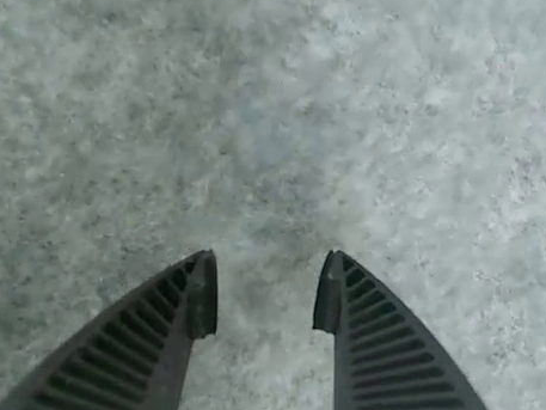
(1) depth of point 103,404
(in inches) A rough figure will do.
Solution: 3 in, roughly.
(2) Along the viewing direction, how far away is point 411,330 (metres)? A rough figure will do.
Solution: Depth: 0.10 m.
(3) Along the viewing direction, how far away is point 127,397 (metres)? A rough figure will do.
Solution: It's about 0.09 m away.
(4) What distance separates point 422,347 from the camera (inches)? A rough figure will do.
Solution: Estimated at 4 in.
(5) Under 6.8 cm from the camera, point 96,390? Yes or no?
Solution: No.
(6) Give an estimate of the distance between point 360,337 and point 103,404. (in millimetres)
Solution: roughly 47 mm
